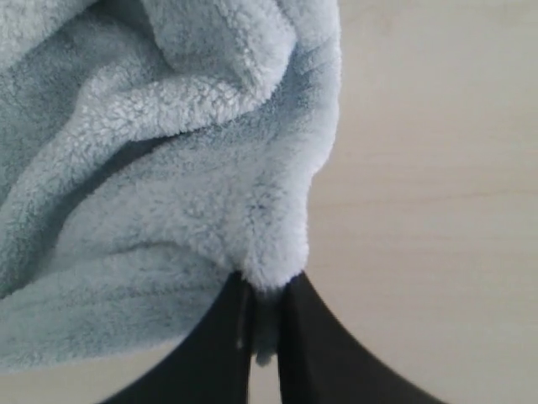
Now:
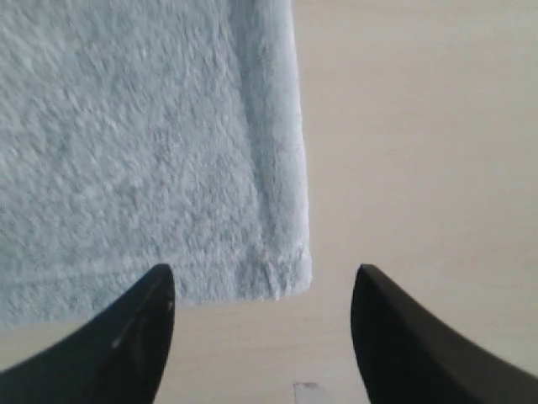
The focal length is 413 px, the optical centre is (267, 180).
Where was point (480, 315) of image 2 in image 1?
out of view
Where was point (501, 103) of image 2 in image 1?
out of view
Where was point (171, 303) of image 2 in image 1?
on the gripper
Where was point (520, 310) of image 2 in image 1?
out of view
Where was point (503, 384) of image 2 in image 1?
on the gripper
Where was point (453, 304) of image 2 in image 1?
out of view
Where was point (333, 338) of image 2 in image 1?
out of view
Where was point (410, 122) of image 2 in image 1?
out of view
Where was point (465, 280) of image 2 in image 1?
out of view
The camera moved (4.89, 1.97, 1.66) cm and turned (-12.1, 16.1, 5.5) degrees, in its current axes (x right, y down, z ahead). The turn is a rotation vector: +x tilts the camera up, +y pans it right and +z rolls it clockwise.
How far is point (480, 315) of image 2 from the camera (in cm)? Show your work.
Match in image 1: out of view, so can't triangulate
Estimated depth ≈ 22.1 cm
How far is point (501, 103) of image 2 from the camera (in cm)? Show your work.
Match in image 1: out of view, so can't triangulate
Estimated depth ≈ 18.0 cm
